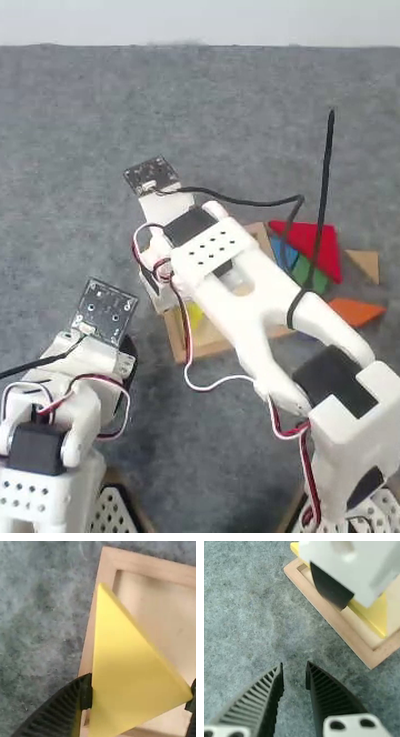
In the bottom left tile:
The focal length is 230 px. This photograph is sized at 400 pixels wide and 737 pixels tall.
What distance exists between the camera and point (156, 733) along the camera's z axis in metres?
0.162

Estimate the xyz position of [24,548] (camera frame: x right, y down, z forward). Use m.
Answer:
(-0.043, -0.053, 0.138)

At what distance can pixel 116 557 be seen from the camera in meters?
0.129

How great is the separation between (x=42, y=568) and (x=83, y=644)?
5.3 centimetres

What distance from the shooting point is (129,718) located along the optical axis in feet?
0.382

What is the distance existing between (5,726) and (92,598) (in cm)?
12.2

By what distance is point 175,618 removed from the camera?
0.136 m

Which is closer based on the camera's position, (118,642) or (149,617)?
(118,642)

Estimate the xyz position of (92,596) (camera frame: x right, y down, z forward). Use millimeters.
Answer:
(-3, -26, 141)

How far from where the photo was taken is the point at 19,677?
0.165 metres

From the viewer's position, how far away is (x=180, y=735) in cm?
15.9

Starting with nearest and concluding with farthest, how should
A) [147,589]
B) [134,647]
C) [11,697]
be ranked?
1. [134,647]
2. [147,589]
3. [11,697]

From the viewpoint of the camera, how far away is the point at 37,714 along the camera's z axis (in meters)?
0.092

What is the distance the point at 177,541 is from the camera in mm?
125

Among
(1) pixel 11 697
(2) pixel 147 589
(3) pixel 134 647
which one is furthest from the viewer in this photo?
(1) pixel 11 697

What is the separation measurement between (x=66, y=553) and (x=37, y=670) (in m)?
0.081

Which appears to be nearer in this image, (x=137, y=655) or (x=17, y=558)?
(x=137, y=655)

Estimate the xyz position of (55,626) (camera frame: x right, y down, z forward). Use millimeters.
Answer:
(-27, -8, 150)

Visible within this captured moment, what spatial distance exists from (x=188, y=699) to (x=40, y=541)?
0.118 meters

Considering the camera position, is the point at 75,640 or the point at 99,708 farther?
the point at 75,640

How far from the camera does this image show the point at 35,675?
0.163 meters

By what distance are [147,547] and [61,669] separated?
95 millimetres

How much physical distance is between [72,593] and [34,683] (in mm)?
71
